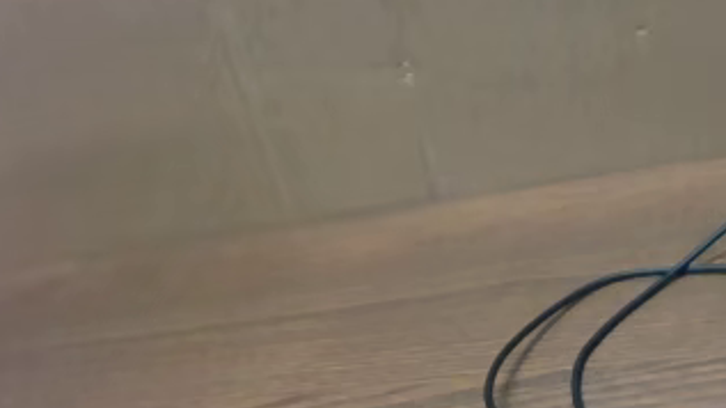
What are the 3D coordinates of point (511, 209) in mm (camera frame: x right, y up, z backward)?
(124, -5, -602)

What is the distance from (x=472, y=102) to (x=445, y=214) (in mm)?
98

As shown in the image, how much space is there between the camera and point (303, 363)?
488 millimetres

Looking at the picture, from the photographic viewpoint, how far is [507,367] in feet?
1.367

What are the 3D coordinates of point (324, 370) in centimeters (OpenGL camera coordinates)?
(-2.2, -10.4, -47.5)

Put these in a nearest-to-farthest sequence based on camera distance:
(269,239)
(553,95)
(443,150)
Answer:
(553,95) → (443,150) → (269,239)

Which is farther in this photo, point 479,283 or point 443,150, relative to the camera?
point 443,150

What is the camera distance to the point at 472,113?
0.624m

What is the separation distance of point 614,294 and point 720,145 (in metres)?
0.212

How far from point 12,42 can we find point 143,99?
127 mm

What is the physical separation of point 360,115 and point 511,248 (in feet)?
0.633

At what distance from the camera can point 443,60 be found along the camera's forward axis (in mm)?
613

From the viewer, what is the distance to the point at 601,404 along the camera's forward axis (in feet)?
1.191

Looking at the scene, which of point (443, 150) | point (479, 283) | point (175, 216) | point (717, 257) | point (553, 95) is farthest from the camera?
point (175, 216)

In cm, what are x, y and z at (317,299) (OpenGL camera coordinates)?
(-3.1, -7.1, -56.3)

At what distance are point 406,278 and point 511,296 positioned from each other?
0.094 m

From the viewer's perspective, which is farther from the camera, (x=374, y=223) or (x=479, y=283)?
(x=374, y=223)

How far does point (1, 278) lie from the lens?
81.8 centimetres

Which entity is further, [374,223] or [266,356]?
[374,223]

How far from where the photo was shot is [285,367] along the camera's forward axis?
1.616 feet

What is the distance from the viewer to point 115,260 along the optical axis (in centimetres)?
76.8

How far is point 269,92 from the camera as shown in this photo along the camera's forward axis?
67.0 cm

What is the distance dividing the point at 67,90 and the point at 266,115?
19.1 centimetres
